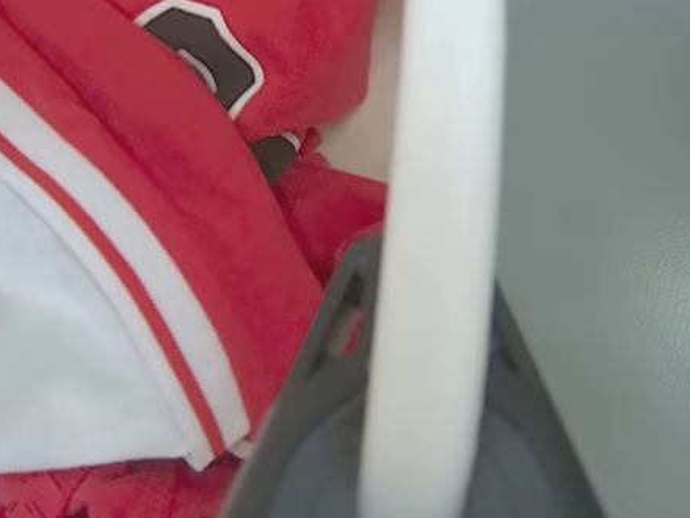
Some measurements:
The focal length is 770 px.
depth at the surface at (148, 493) - 18.2 cm
the surface at (41, 40) camera range - 19.0 cm
the surface at (167, 277) distance from the surface at (72, 390) - 3.2 cm
